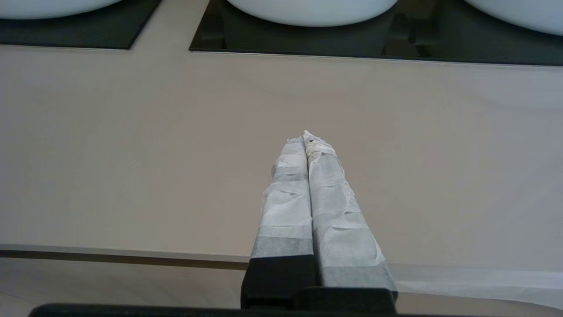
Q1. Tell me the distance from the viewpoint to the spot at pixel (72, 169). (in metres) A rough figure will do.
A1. Approximately 0.27 metres.

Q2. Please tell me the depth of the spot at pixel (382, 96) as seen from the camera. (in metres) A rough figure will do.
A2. Approximately 0.32 metres.

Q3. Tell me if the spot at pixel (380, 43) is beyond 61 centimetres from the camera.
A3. No.

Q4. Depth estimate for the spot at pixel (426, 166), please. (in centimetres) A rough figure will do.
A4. Approximately 27 centimetres.

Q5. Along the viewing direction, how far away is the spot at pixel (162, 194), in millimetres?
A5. Approximately 250 millimetres.

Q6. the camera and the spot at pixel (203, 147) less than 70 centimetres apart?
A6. Yes.

